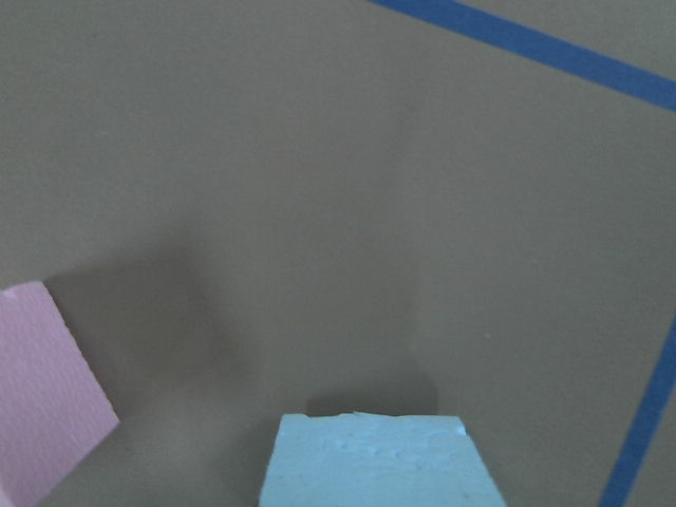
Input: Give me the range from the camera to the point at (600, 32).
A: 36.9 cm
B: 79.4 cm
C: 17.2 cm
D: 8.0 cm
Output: C
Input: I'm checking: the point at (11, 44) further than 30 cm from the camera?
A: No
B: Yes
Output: A
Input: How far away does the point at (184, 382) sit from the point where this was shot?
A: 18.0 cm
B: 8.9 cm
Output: A
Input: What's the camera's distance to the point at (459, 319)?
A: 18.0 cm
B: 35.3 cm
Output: A
